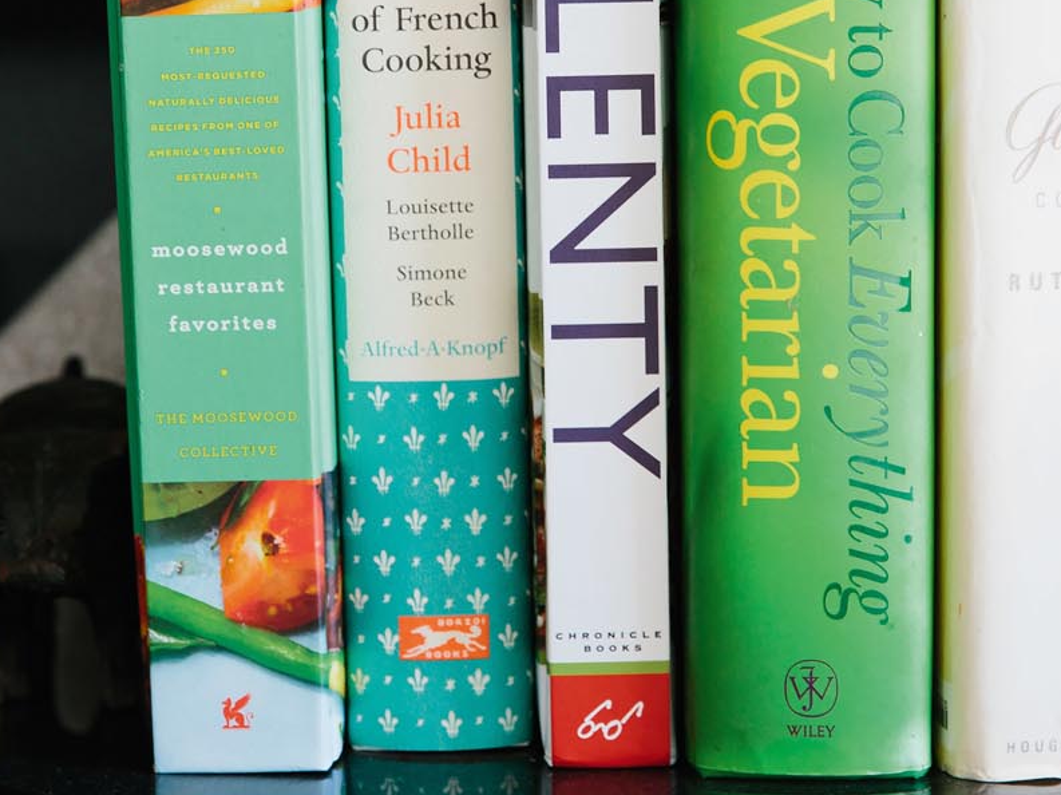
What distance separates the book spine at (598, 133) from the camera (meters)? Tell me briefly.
It's about 0.552 m away.

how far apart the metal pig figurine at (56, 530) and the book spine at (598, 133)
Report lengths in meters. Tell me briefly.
Roughly 0.164 m.

